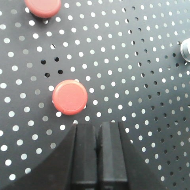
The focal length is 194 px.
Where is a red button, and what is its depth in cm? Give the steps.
Pixel: (70, 97)
Edges: (51, 97), (87, 97)
Apparent size = 87 - 51 = 36 px
True size ~ 3.9 cm
Distance = focal length * true size / apparent size = 194 * 3.9 / 36 = 21.0 cm
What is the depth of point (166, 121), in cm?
28.5
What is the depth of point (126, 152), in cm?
8.4
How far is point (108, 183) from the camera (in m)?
0.070
